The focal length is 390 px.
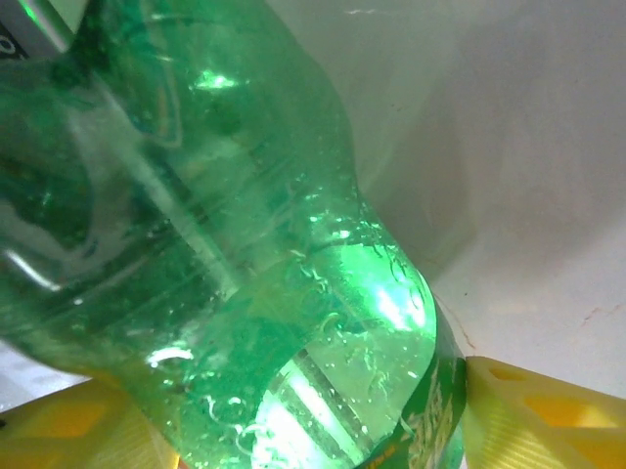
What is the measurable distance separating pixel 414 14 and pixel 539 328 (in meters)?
0.093

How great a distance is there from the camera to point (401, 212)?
0.095 metres

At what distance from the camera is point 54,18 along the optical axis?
7.8 cm

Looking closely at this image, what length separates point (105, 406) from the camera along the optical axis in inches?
2.73

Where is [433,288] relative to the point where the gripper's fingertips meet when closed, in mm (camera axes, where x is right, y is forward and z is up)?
(32, 15, 19)

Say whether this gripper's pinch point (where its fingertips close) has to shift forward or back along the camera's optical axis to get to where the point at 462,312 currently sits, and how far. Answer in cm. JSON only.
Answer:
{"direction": "forward", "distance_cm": 1.9}

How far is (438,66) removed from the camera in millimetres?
75

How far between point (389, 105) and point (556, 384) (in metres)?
0.065

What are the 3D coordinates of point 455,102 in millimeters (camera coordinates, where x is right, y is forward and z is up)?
(29, 78, 27)

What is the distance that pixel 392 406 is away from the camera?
7.2cm

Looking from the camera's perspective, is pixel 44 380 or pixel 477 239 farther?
pixel 44 380

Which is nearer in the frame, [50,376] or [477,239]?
[477,239]

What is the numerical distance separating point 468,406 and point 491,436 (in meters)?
0.011

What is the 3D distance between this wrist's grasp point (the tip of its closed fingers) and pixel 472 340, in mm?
54

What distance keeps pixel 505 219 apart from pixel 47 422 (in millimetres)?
103

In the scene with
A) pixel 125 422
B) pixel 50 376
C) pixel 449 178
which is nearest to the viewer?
pixel 125 422

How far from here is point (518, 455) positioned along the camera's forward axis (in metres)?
0.066

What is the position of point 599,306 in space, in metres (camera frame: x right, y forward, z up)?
(0.078, 0.104, -0.020)

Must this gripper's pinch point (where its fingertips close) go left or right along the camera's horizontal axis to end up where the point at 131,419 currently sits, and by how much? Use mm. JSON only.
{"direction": "left", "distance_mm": 34}

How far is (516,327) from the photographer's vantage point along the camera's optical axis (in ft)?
0.371

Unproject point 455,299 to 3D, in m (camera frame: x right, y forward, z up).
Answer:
(0.041, 0.110, -0.019)

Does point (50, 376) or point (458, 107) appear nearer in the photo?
point (458, 107)

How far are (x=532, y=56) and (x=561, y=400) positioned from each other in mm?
64

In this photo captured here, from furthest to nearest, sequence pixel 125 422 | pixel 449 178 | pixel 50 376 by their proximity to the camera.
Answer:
1. pixel 50 376
2. pixel 449 178
3. pixel 125 422

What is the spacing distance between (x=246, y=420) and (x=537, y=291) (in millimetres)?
83

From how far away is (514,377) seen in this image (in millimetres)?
78

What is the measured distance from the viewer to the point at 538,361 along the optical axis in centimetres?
12.0
